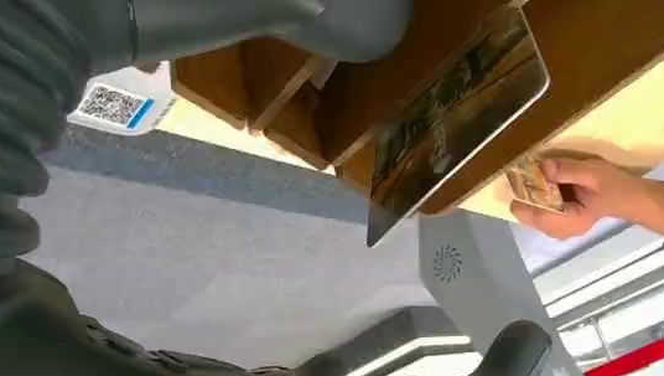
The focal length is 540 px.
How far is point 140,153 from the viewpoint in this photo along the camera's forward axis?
1.566 meters

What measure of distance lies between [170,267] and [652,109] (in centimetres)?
195.8

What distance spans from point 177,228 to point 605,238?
2402 mm

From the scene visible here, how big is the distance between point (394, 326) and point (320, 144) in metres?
3.303

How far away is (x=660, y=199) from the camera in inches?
19.43

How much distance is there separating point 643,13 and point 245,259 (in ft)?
7.127

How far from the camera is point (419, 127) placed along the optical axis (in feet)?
0.427

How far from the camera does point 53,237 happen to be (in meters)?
1.796

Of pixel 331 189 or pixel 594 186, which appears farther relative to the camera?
pixel 331 189

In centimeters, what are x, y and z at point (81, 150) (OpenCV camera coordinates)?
(-64.6, -9.3, 150.6)

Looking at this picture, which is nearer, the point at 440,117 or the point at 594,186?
the point at 440,117

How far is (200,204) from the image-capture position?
1830mm

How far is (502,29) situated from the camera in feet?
0.391

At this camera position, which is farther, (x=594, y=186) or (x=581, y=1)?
(x=594, y=186)

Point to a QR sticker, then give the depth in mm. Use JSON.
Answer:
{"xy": [112, 106], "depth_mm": 252}

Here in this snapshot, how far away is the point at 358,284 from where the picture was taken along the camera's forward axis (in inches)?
108.81

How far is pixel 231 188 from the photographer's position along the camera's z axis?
179.1cm

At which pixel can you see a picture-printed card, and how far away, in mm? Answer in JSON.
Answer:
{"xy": [532, 183], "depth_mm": 447}

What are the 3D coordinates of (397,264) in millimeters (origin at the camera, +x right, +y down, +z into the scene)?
(335, 391, 2677)
